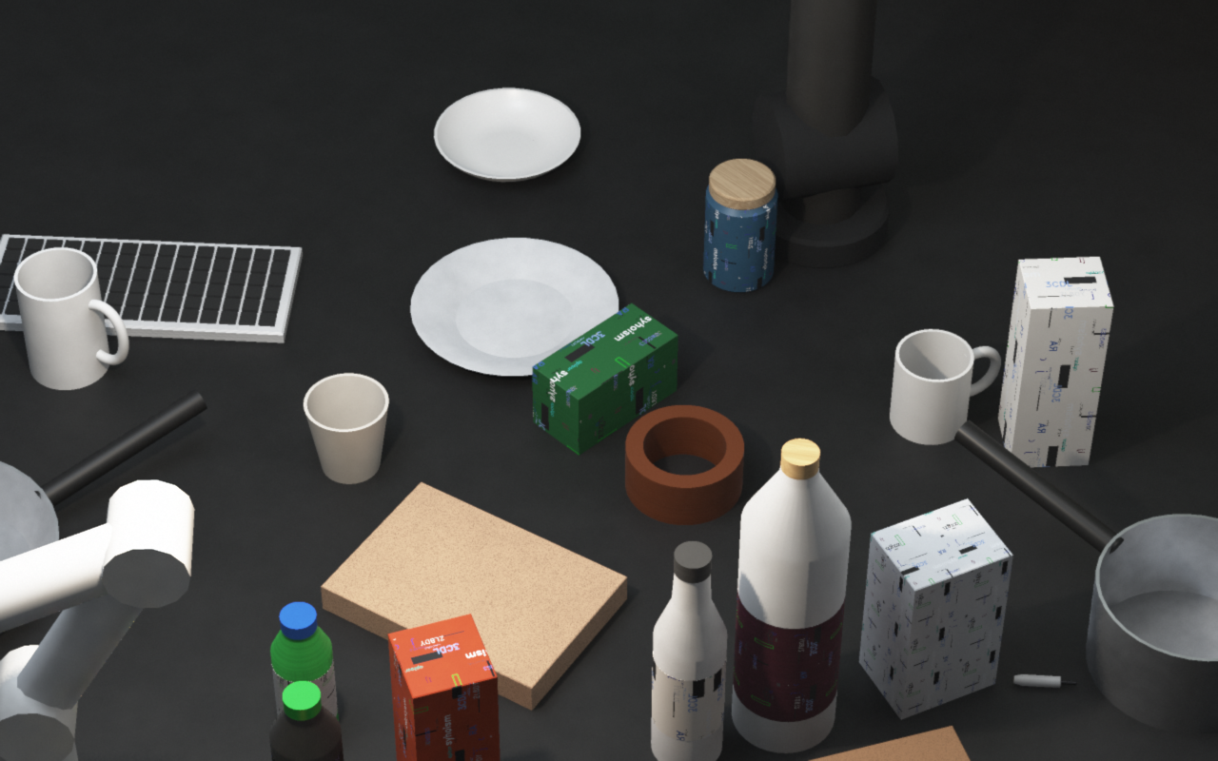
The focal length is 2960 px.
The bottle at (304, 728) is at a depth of 2.34 m.
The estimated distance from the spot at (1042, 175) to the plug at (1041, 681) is 0.70 m.
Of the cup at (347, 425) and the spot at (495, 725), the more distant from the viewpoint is the cup at (347, 425).
